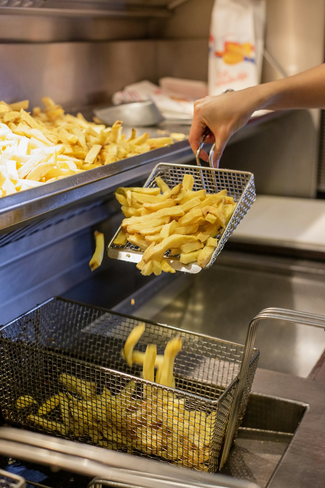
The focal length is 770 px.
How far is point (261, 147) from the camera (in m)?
2.111
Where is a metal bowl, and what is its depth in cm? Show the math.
Position in the image: (131, 114)
Edge pixels: (94, 114), (161, 114)
Size in the image = 161 - 94 = 67 px
Actual size ≈ 13.6 cm
Distance = focal length · actual size / size in the image = 770 · 13.6 / 67 = 156.3 cm
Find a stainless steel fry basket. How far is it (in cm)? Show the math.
Position in the image: (211, 186)
Edge pixels: (113, 257), (251, 172)
Size in the image = √((251 - 113)² + (257 - 172)²) = 162 px
Actual size ≈ 23.0 cm
Distance = focal length · actual size / size in the image = 770 · 23.0 / 162 = 109.3 cm
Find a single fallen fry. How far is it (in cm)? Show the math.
Position in the image: (169, 361)
Edge pixels: (164, 385), (175, 337)
Size in the image = √((175 - 164)² + (385 - 337)²) = 49 px
Actual size ≈ 6.5 cm
Distance = focal length · actual size / size in the image = 770 · 6.5 / 49 = 102.1 cm
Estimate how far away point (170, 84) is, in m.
2.026
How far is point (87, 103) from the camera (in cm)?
182.2
